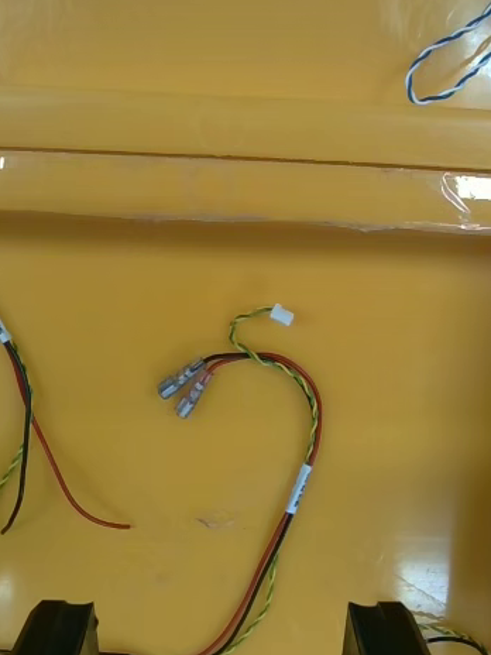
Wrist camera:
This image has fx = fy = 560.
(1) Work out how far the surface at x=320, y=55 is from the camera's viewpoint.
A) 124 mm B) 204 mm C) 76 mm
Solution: B) 204 mm
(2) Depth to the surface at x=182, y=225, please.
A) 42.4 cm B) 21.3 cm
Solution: B) 21.3 cm
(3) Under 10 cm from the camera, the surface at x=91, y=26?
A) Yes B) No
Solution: B) No
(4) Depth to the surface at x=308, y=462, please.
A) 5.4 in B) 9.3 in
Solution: B) 9.3 in
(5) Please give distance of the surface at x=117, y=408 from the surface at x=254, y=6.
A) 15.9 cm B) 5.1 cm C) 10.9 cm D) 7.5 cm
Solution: A) 15.9 cm
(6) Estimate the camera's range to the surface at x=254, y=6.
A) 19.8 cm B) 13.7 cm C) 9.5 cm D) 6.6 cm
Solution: A) 19.8 cm
